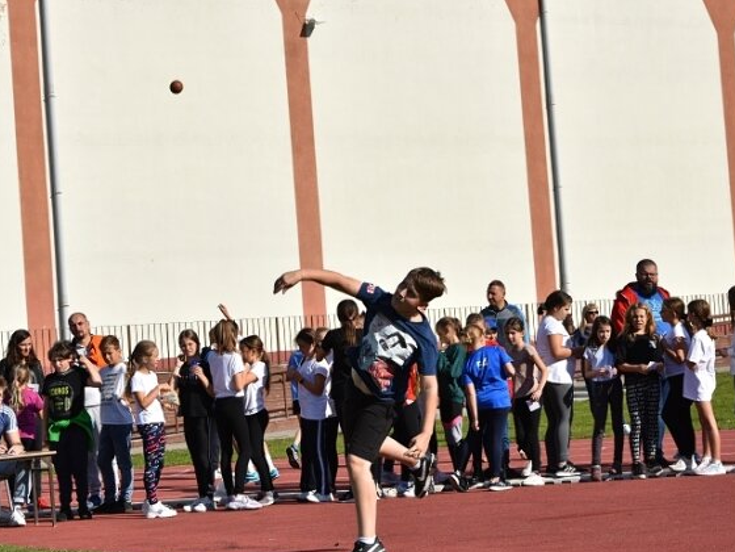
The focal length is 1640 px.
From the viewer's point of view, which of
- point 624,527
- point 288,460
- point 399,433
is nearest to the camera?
point 624,527

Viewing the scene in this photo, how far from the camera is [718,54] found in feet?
134

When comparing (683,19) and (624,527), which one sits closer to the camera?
(624,527)

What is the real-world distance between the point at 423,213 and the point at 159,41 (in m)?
7.13

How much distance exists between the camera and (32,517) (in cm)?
1627

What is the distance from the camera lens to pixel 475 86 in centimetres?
3665

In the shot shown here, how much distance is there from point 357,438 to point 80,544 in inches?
142

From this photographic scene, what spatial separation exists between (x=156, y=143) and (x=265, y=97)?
273 centimetres

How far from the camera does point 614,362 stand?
16469 millimetres

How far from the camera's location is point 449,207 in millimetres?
36163

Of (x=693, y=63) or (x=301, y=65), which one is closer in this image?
(x=301, y=65)

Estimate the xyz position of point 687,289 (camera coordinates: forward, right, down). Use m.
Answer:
(39.81, 7.72, 0.33)

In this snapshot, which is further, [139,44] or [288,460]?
[139,44]

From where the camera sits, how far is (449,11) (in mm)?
36292

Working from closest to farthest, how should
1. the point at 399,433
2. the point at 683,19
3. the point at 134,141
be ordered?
1. the point at 399,433
2. the point at 134,141
3. the point at 683,19

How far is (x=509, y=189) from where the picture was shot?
37.2 meters

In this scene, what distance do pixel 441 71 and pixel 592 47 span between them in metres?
4.55

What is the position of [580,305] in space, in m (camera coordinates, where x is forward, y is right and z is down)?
(37.47, 4.86, 0.67)

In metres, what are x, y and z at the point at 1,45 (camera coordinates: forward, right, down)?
(30.60, -6.87, -4.33)

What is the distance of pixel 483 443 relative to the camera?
16791mm

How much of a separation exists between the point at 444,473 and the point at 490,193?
20.5 metres

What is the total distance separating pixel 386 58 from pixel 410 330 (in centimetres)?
2516

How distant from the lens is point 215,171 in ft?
108
